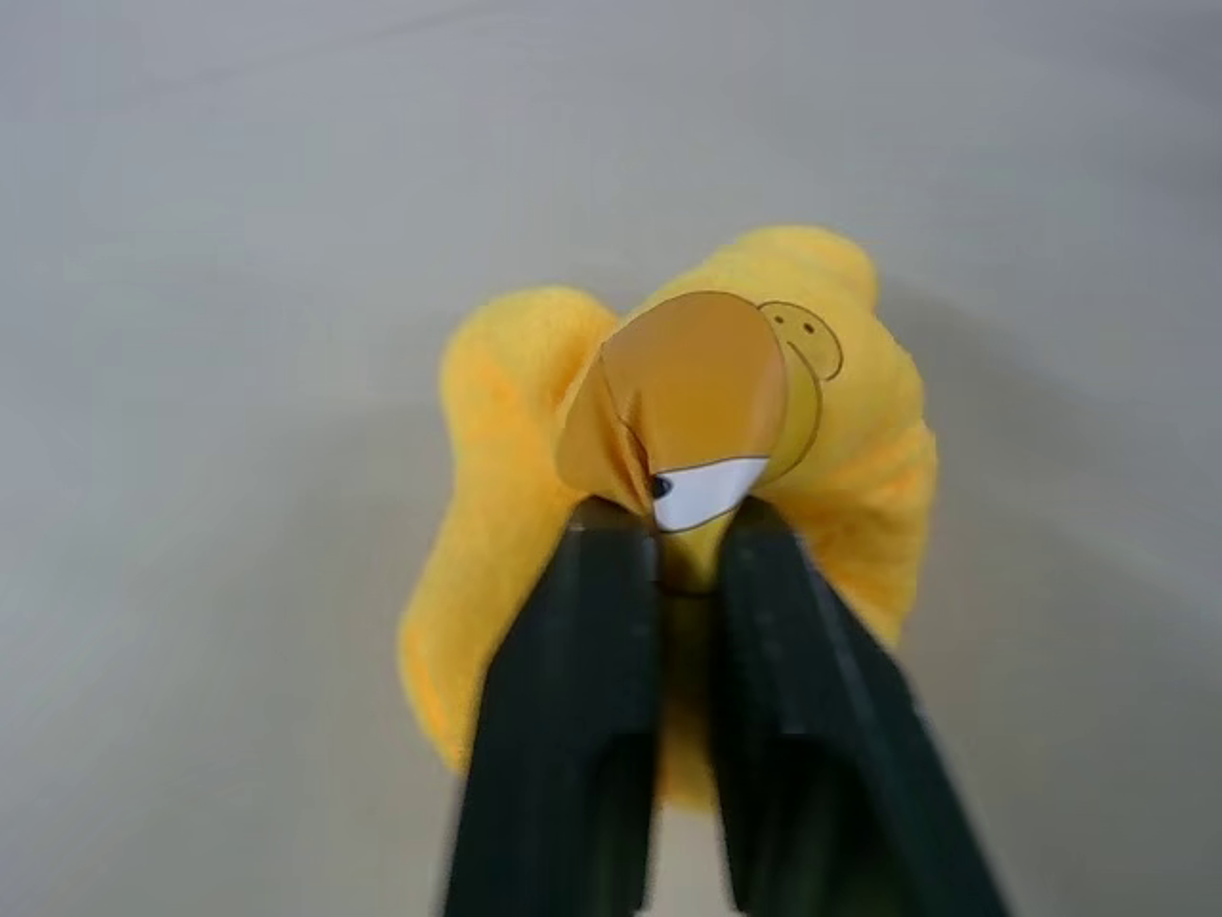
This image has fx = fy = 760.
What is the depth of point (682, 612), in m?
0.079
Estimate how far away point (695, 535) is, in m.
0.079
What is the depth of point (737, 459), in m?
0.081
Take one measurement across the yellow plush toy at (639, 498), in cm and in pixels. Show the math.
Actual size ≈ 7.1 cm
Opposite edges: (455, 470), (923, 543)
Apparent size = √((923 - 455)² + (543 - 470)²) = 474 px
